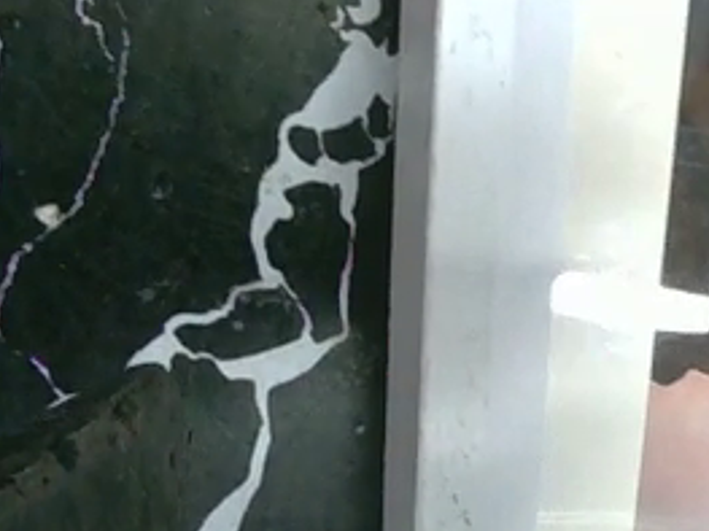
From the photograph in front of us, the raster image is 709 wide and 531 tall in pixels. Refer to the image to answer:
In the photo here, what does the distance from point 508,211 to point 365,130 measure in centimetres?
2.8

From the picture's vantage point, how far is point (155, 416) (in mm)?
142

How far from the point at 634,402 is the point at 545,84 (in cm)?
6.1

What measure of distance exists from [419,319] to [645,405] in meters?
0.052

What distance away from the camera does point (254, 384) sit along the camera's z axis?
191 millimetres

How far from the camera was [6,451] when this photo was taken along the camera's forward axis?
0.117 m

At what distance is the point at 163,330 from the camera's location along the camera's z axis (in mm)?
186

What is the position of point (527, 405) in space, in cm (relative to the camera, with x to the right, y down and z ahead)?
(2.7, 2.2, 18.1)

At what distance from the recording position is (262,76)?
0.176 m

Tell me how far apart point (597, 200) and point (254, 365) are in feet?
0.198

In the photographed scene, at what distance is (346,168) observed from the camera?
0.183 metres

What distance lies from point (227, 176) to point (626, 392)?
7.5 centimetres

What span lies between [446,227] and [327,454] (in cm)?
5.4

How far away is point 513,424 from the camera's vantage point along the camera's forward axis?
178mm

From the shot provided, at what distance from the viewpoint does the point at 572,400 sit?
0.627ft

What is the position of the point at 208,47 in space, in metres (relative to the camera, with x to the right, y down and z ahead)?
(-0.020, -0.032, 0.174)

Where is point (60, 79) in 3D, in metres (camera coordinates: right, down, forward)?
(-0.040, -0.026, 0.172)

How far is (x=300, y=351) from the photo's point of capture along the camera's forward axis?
19.1cm
